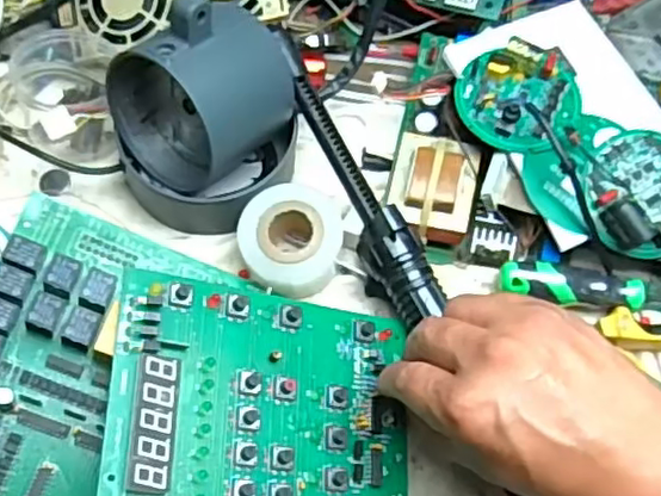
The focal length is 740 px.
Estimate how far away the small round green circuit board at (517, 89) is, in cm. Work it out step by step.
Opposite edges: (452, 98), (581, 98)
True span ≈ 7.4 cm
Apparent span = 581 - 452 = 129 px
Depth = focal length · true span / apparent span = 740 · 7.4 / 129 = 42.4 cm
